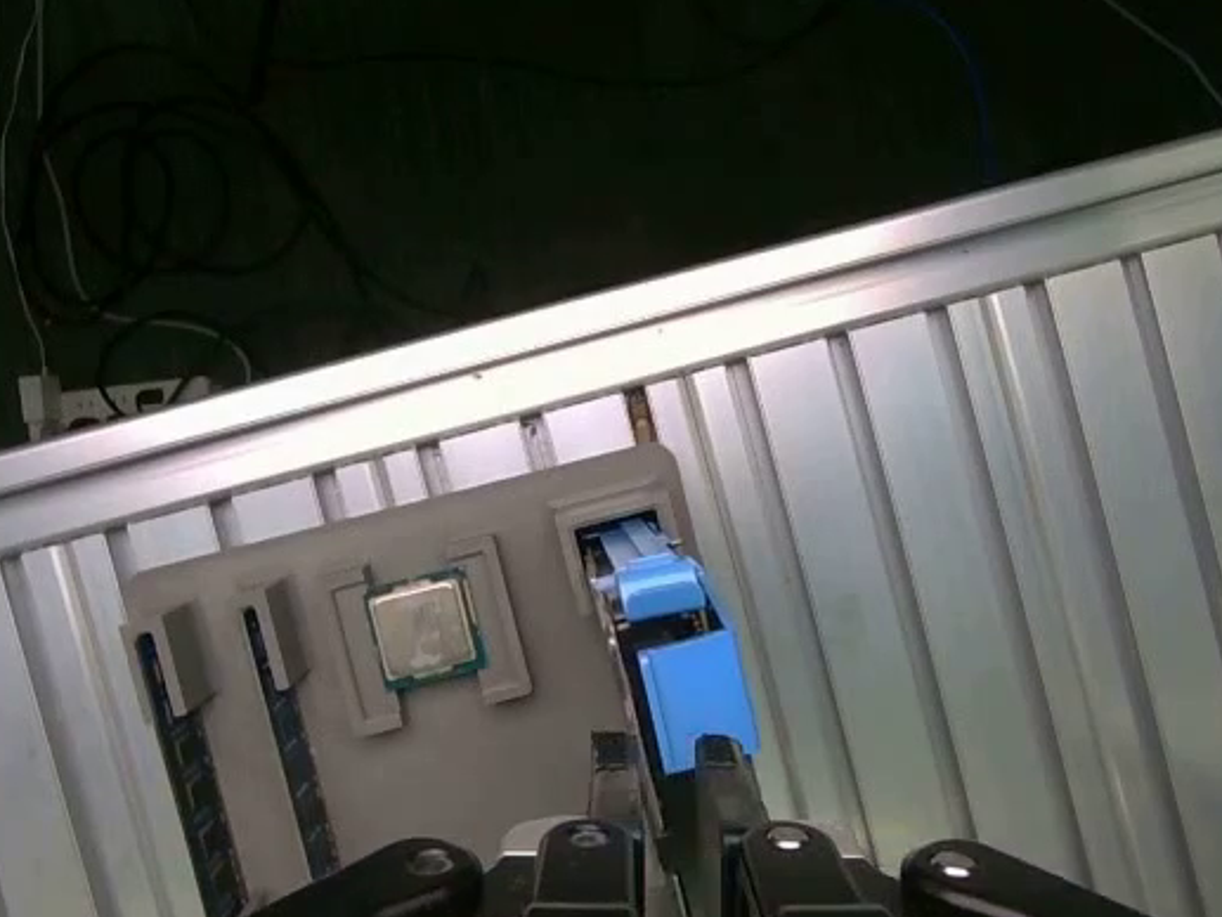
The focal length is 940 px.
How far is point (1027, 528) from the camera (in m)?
0.359
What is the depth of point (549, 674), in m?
0.343
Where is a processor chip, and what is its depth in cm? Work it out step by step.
Pixel: (424, 618)
Edges: (377, 641), (472, 618)
Size in pixels = √((472 - 377)² + (641 - 618)²) = 98 px
Physical size ≈ 3.4 cm
Distance from the camera = focal length · physical size / size in pixels = 940 · 3.4 / 98 = 32.6 cm
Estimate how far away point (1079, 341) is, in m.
0.359
